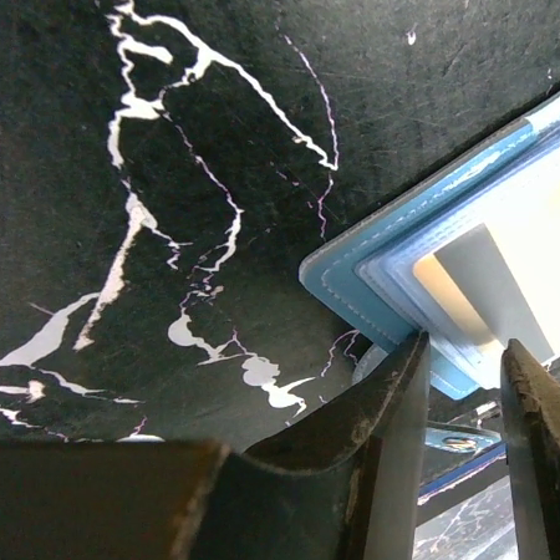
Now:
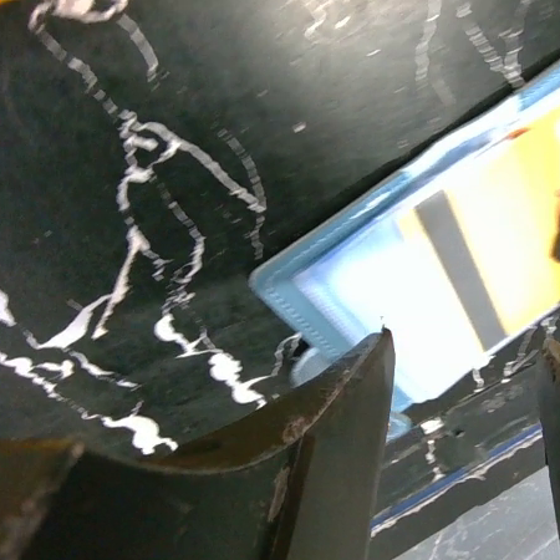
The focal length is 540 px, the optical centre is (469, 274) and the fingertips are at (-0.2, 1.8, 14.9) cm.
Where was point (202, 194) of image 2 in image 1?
[245, 143]
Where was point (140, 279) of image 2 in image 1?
[144, 269]
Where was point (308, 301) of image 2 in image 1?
[374, 294]
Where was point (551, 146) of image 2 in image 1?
out of view
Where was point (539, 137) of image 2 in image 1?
out of view
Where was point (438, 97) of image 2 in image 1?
out of view
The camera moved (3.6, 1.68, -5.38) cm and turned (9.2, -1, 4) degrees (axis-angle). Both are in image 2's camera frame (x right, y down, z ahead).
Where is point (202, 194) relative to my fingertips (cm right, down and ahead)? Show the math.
Same point in image 1: (245, 143)
Lens distortion: small
With the camera's turn undone = (245, 143) rotated by (-9.2, 1, -4) degrees = (256, 248)
Disparity in x = 256 − 202 = 54 px
Pixels from centre = 256 − 469 = -213 px
Depth = (focal length × move right − pixels from centre × move ahead) / disparity = (540 × 3.6 − (-213) × (-5.38)) / 54 = (1944 − 1145.94) / 54 = 798.06 / 54 = 14.8 cm
Right of the camera = (x − centre x) × depth / focal length = (202 − 469) × 14.8 / 540 = -7.3 cm
Down from the camera = (y − centre y) × depth / focal length = (194 − 274) × 14.8 / 540 = -2.2 cm
Offset = (right, down, depth) − fingertips = (-7.3, -2.2, 14.8) − (-0.2, 1.8, 14.9) = (-7.1, -4.0, -0.1) cm
Is that point where the fingertips would close? no
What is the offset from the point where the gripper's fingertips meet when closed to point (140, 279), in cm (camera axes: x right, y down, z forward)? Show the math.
Same point in image 1: (144, 269)
Lens distortion: small
With the camera's turn undone = (144, 269) rotated by (-9.2, 1, -4) degrees = (156, 379)
Disparity in y = 379 − 279 = 100 px
Pixels from centre = 379 − 274 = 105 px
Depth = (focal length × move down − pixels from centre × move ahead) / disparity = (540 × 1.68 − 105 × (-5.38)) / 100 = (907.2 − (-564.9)) / 100 = 1472.1 / 100 = 14.7 cm
Right of the camera = (x − centre x) × depth / focal length = (140 − 469) × 14.7 / 540 = -9.0 cm
Down from the camera = (y − centre y) × depth / focal length = (279 − 274) × 14.7 / 540 = 0.1 cm
Offset = (right, down, depth) − fingertips = (-9.0, 0.1, 14.7) − (-0.2, 1.8, 14.9) = (-8.8, -1.7, -0.2) cm
Is that point where the fingertips would close? no
